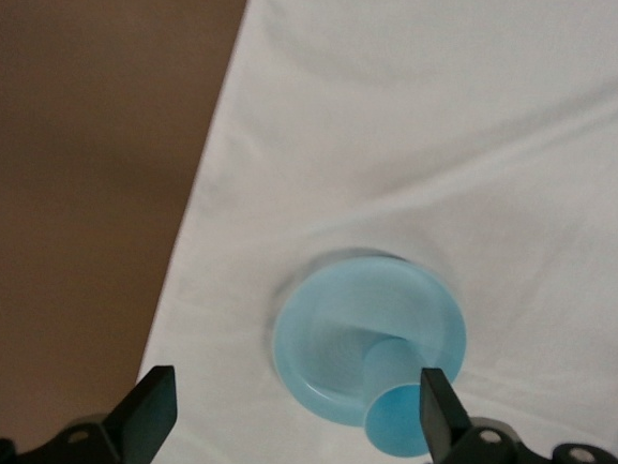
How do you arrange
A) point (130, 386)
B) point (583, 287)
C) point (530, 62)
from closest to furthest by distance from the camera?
point (530, 62), point (583, 287), point (130, 386)

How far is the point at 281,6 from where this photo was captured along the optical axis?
0.329 metres

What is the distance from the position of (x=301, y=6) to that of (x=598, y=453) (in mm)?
338

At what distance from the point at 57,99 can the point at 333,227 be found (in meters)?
0.259

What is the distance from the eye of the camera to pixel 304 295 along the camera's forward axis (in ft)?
1.287

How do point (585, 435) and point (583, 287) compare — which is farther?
point (585, 435)

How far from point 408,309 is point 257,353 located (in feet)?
0.511

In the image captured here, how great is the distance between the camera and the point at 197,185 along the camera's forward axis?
371 mm

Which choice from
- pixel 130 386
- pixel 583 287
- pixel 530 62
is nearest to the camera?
pixel 530 62

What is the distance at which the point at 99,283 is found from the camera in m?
0.399

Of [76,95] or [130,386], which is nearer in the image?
[76,95]

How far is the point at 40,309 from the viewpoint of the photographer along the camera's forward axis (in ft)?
1.341

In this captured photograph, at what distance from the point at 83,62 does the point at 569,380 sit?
547 millimetres

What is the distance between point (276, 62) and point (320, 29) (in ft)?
0.144

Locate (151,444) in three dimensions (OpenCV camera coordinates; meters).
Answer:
(-0.050, 0.067, 0.132)

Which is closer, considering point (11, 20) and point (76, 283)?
point (11, 20)

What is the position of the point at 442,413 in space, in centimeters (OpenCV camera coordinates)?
(3.8, 5.2, 11.7)

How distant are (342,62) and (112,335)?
13.24 inches

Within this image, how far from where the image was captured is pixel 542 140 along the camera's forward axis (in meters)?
0.351

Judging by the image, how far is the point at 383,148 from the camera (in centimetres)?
35.7

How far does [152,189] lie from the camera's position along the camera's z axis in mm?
373

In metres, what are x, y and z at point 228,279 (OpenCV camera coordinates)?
(-0.076, 0.045, 0.395)

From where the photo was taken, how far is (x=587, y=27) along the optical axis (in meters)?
0.326
